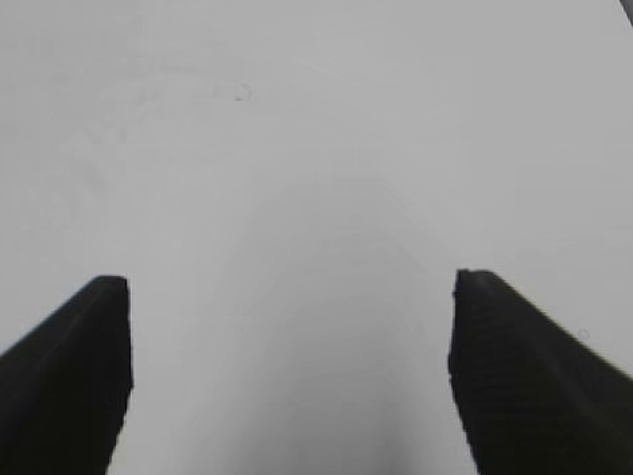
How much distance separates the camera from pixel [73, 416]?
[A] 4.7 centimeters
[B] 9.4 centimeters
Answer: [B] 9.4 centimeters
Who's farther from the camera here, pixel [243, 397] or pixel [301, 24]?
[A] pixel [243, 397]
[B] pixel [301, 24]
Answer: [B] pixel [301, 24]
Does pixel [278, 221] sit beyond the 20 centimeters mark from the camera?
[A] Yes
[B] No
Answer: [A] Yes
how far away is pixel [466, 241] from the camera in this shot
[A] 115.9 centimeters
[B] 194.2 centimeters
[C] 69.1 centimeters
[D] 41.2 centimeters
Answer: [D] 41.2 centimeters
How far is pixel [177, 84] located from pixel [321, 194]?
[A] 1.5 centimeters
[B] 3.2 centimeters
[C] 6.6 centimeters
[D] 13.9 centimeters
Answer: [D] 13.9 centimeters
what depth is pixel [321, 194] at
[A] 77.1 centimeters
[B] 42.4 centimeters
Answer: [B] 42.4 centimeters
